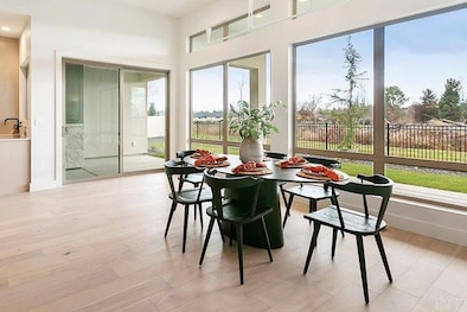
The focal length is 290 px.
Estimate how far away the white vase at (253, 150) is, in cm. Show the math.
Edges: (239, 151), (264, 151)
Physical span: about 26.2 cm
Apparent span = 264 - 239 = 25 px
Depth = focal length * physical span / apparent span = 290 * 26.2 / 25 = 303.9 cm
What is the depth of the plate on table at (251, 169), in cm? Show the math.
Edges: (231, 169), (272, 171)
Physical span: about 37.3 cm
Apparent span = sqrt((272 - 231)^2 + (171 - 169)^2) = 41 px
Depth = focal length * physical span / apparent span = 290 * 37.3 / 41 = 263.8 cm
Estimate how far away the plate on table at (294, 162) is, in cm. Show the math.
Edges: (277, 164), (308, 163)
Physical span: about 32.3 cm
Apparent span = sqrt((308 - 277)^2 + (164 - 163)^2) = 31 px
Depth = focal length * physical span / apparent span = 290 * 32.3 / 31 = 302.2 cm
